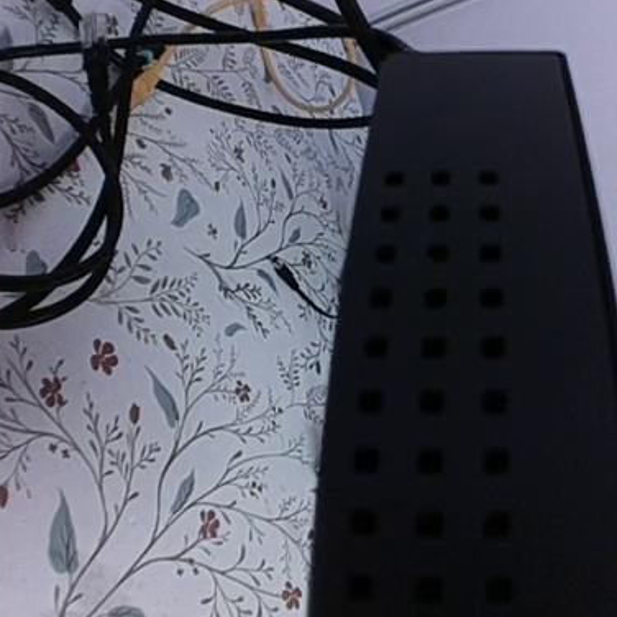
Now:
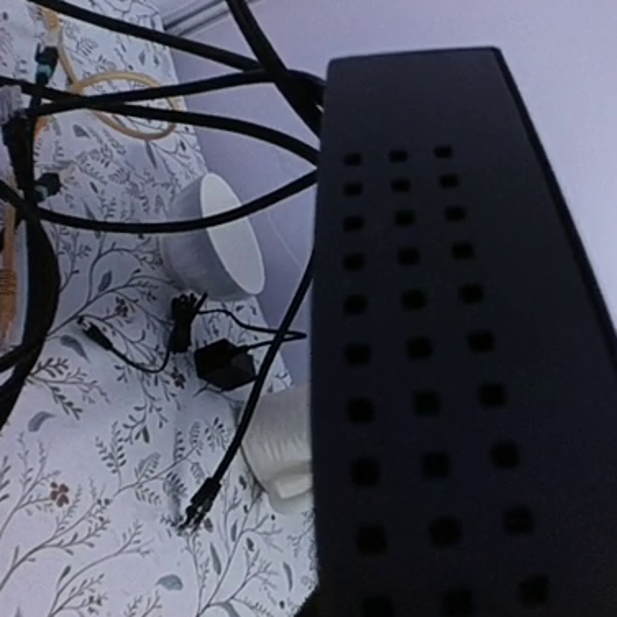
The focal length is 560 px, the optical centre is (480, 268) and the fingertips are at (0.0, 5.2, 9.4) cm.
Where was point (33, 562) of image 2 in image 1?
[212, 438]
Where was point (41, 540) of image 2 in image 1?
[222, 423]
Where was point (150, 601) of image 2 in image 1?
[302, 503]
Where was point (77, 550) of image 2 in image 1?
[250, 441]
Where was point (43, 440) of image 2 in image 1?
[235, 345]
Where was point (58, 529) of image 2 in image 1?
[237, 418]
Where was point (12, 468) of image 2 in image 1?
[207, 359]
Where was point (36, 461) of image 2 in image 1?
[227, 360]
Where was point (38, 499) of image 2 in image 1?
[225, 390]
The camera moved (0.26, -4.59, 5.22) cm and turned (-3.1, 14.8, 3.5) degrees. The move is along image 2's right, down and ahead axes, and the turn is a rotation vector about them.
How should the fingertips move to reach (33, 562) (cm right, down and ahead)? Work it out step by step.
Same point in image 1: (212, 438)
Lens distortion: too large to triangulate
Depth by eye: about 17.2 cm
Right of the camera: about -20.2 cm
Down from the camera: about 13.3 cm
Offset = (right, down, depth) - fingertips = (-20.2, 13.3, 17.2) - (0.0, 5.2, 9.4) = (-20.2, 8.1, 7.8) cm
Would the fingertips close on that exact spot? no
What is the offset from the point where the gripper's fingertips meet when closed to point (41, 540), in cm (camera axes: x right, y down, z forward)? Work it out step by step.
Same point in image 1: (222, 423)
Lens distortion: too large to triangulate
Depth by eye: about 18.4 cm
Right of the camera: about -20.6 cm
Down from the camera: about 12.8 cm
Offset = (right, down, depth) - fingertips = (-20.6, 12.8, 18.4) - (0.0, 5.2, 9.4) = (-20.6, 7.6, 9.0) cm
Would the fingertips close on that exact spot? no
